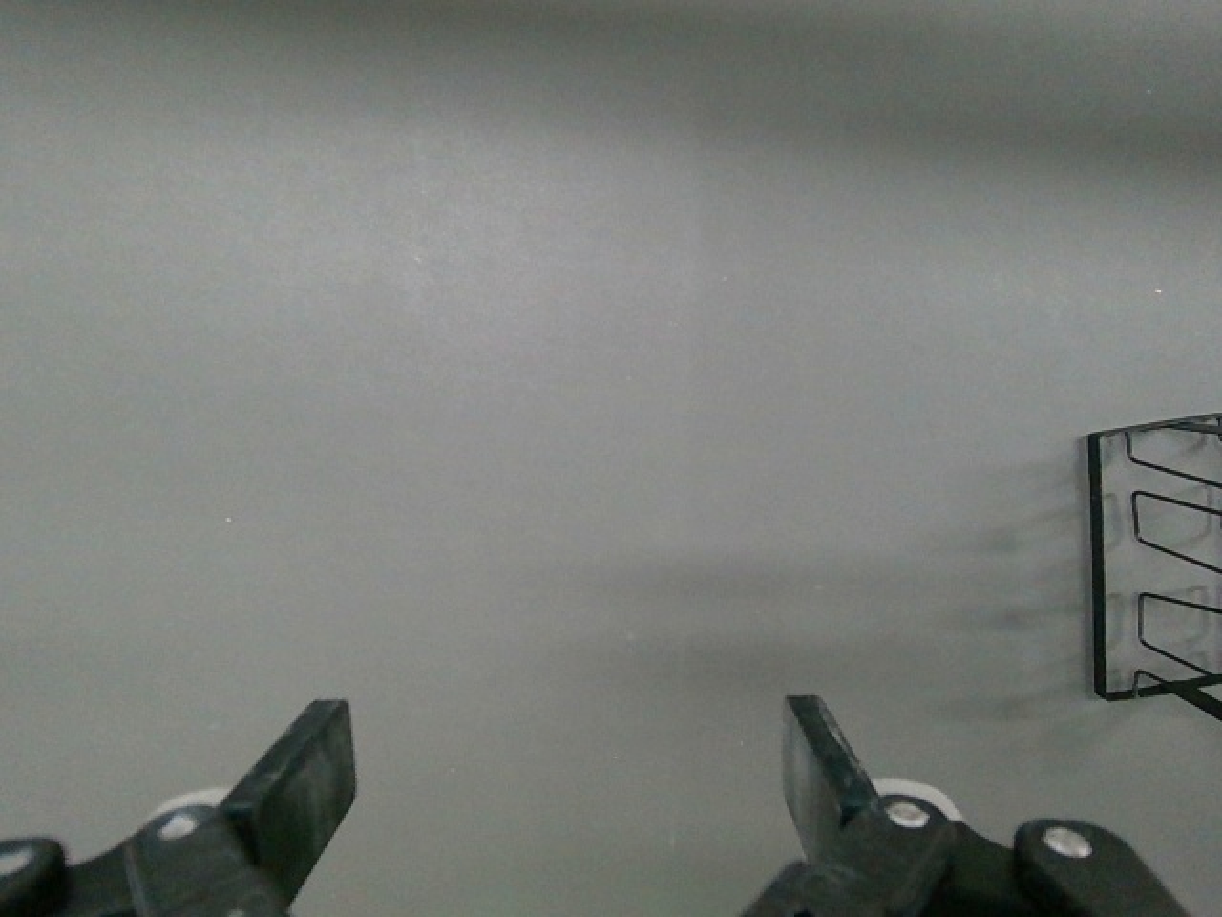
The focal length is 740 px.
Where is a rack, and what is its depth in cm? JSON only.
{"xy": [1156, 562], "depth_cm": 60.6}
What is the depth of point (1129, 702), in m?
0.622
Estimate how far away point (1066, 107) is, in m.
0.559
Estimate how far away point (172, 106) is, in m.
0.535
